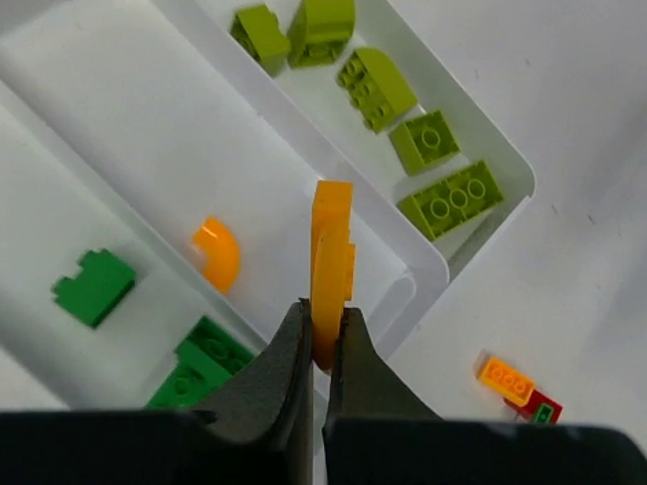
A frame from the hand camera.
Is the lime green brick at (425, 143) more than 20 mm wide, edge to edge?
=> yep
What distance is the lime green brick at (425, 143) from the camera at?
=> 339 mm
